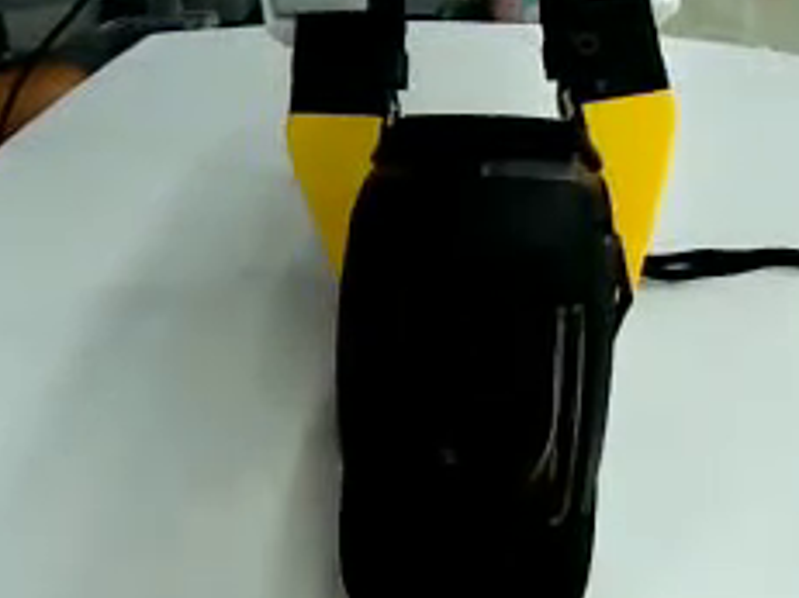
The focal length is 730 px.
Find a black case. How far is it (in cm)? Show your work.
Pixel: (468, 368)
Endpoints: (338, 373), (607, 400)
Apparent span = sqrt((607 - 338)^2 + (400 - 373)^2) = 270 px
Real span ≈ 3.9 cm
Distance = focal length * real span / apparent span = 730 * 3.9 / 270 = 10.5 cm
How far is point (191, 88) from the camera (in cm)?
37.1
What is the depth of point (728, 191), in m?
0.283
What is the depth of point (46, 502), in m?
0.157
